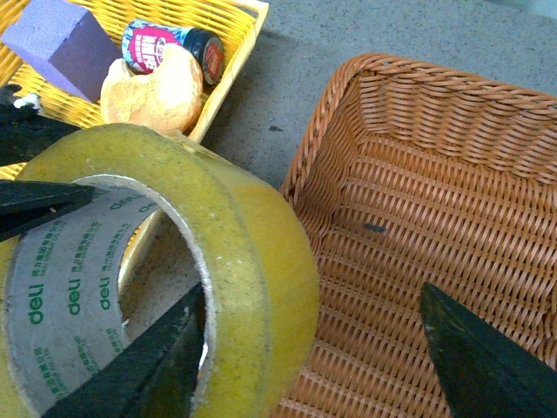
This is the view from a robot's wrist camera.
* **lateral correction for the brown basket at (x=417, y=96):** right
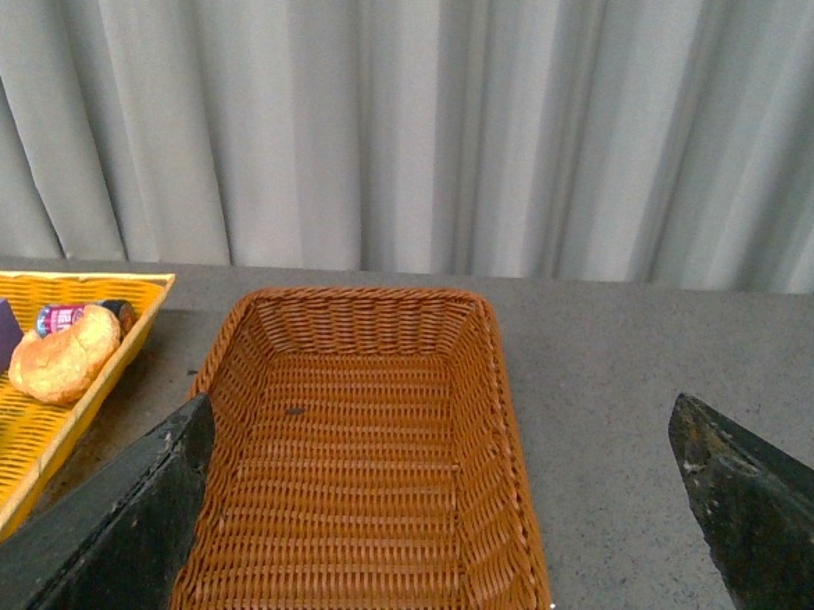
* **lateral correction for the brown basket at (x=359, y=459):** left
